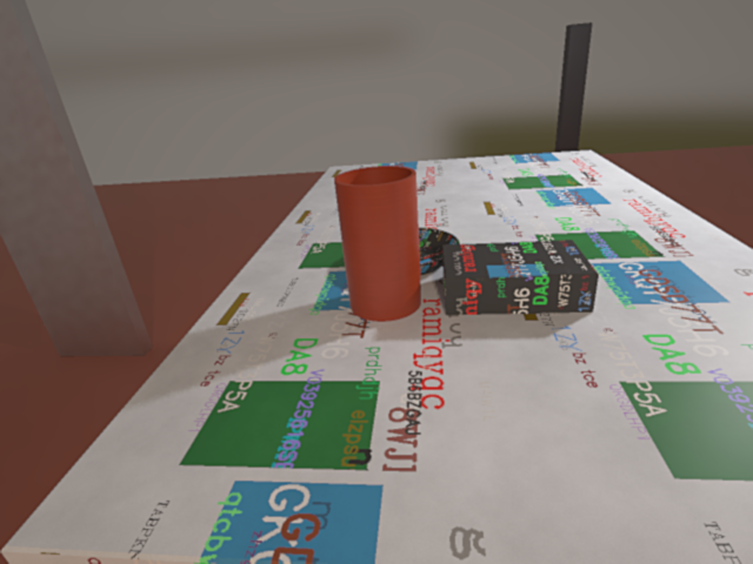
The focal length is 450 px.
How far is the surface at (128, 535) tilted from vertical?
90 degrees
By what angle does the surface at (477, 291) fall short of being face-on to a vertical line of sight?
90 degrees
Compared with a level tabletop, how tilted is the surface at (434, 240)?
49 degrees
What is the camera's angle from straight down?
64 degrees
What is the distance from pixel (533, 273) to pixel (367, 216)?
159 mm
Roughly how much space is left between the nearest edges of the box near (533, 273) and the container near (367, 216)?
23 mm
